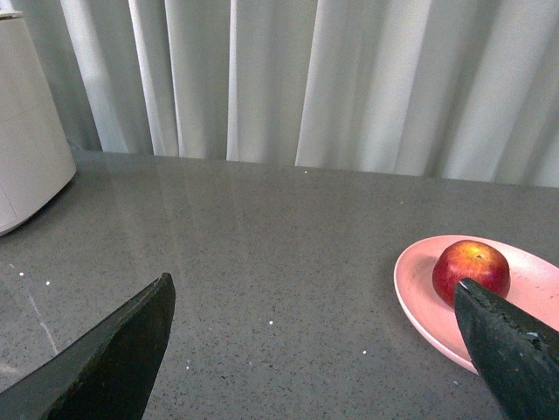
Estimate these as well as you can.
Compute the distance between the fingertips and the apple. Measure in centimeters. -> 33.8
